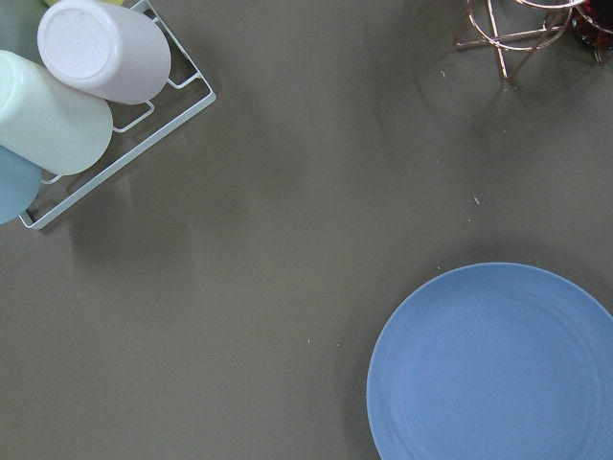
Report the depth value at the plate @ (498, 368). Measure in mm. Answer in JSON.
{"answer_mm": 392}
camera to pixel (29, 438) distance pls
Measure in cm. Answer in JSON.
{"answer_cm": 42}
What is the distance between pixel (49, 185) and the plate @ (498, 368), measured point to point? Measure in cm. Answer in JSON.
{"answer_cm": 47}
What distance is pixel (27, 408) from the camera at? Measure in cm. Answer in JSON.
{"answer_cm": 43}
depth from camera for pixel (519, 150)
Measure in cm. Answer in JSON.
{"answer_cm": 42}
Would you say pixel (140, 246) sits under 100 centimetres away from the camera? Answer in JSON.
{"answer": true}
